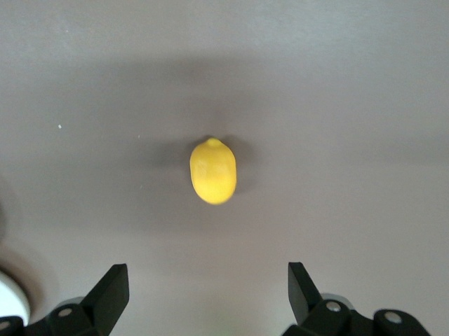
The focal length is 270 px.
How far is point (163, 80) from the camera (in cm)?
35.6
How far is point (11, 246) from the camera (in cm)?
49.9
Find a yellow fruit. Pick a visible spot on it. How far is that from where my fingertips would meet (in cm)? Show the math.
Where the fingertips would meet: at (208, 267), depth ≈ 16.4 cm
Yellow fruit: at (212, 160), depth ≈ 34.0 cm
Ahead = object depth - fingertip depth = 34.0 - 16.4 = 17.6 cm
Right of the fingertips ≈ -0.6 cm
Down from the fingertips ≈ -7.0 cm
Distance = sqrt(ahead^2 + right^2 + down^2) = sqrt(17.6^2 + (-0.6)^2 + (-7.0)^2) = 19.0 cm
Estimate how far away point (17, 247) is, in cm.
49.9
